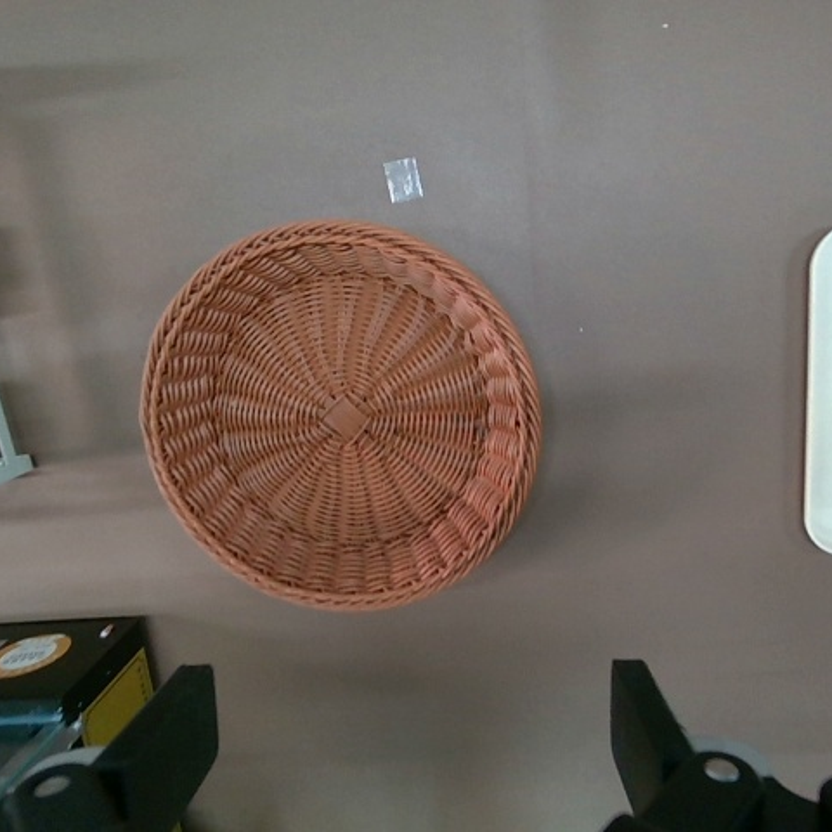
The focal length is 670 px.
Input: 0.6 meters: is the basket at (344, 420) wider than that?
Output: No
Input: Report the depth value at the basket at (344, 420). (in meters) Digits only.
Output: 0.532
